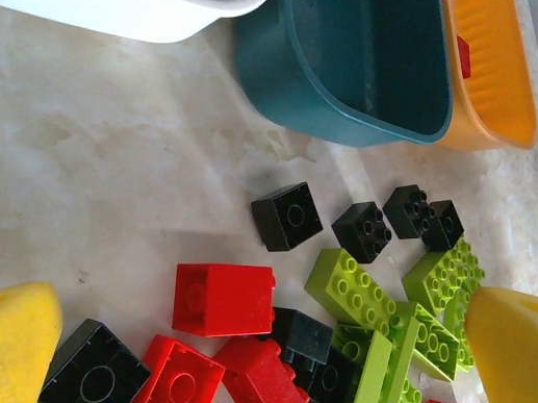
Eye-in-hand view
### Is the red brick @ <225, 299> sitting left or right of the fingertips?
Left.

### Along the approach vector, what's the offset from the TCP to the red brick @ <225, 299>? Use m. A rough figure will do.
Looks like 0.07 meters.

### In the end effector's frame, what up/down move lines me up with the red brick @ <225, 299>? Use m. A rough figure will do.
Shift 0.07 meters down.

